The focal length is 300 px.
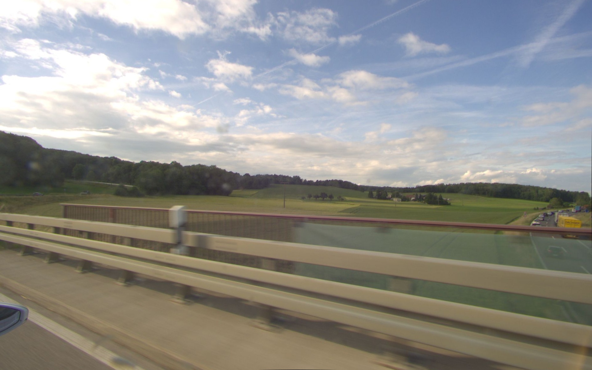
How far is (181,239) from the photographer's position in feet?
11.9

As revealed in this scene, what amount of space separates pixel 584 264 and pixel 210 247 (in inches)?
1864

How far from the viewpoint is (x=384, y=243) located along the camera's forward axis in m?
46.7

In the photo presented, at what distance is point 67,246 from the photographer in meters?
4.91

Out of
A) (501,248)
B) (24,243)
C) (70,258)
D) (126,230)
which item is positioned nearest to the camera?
(126,230)

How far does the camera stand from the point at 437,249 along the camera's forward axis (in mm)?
42416

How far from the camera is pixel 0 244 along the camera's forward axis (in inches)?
285

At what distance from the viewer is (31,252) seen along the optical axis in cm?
643

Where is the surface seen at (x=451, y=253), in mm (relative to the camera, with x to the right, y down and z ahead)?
(20545, 7994, 40093)

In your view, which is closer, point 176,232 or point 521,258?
point 176,232

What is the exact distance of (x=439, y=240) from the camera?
55.1m

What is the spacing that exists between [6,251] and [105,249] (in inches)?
163

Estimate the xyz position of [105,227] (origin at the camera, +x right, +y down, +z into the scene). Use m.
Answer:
(-3.03, 0.56, 4.80)

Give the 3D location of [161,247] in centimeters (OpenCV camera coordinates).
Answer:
(-251, 102, 561)

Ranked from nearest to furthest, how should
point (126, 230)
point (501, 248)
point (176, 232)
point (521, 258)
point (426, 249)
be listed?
point (176, 232)
point (126, 230)
point (521, 258)
point (426, 249)
point (501, 248)

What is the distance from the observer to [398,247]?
43784 millimetres

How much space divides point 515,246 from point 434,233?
18439 millimetres

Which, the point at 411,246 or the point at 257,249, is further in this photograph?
the point at 411,246

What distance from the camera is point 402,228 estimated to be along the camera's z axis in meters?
72.8

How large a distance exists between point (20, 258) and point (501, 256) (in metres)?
47.3

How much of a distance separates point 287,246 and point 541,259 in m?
33.8

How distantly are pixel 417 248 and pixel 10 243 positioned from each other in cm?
4376

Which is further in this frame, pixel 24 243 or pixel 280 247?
pixel 280 247
